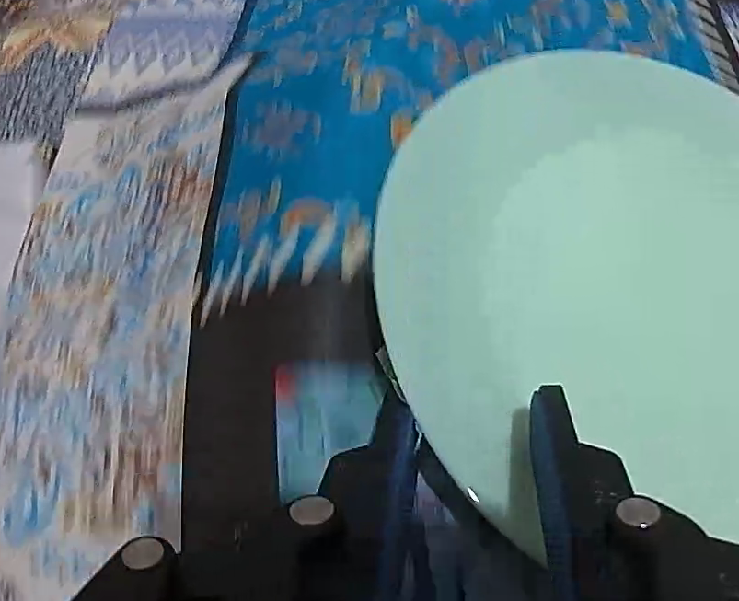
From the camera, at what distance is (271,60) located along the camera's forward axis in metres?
0.216

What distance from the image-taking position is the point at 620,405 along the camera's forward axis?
0.130 m

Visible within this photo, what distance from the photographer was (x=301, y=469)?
12.3 cm

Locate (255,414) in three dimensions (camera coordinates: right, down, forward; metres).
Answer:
(-0.029, 0.028, 0.138)

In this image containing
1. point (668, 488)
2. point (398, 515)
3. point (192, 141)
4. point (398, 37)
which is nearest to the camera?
point (398, 515)

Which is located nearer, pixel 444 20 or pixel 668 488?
pixel 668 488

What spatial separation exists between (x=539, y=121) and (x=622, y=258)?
0.154 feet

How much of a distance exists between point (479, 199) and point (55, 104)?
1.126 feet

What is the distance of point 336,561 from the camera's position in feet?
0.250

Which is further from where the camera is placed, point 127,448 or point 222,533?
point 127,448

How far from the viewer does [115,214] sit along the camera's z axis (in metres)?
0.218

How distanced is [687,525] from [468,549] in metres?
0.057

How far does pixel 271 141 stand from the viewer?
181 millimetres

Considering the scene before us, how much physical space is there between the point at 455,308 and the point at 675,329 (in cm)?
6.5

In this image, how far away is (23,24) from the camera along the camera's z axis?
41.0 centimetres

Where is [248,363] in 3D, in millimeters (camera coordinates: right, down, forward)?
(-32, 16, 146)

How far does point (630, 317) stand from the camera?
0.139m

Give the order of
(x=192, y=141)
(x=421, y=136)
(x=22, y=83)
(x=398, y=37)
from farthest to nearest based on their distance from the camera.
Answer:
1. (x=22, y=83)
2. (x=192, y=141)
3. (x=398, y=37)
4. (x=421, y=136)

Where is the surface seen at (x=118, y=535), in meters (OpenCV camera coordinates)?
(-0.072, 0.065, 0.137)

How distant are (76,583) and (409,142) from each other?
0.501 ft

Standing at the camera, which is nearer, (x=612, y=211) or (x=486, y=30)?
(x=612, y=211)

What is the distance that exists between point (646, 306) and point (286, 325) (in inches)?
3.79

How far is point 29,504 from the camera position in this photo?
0.141 meters
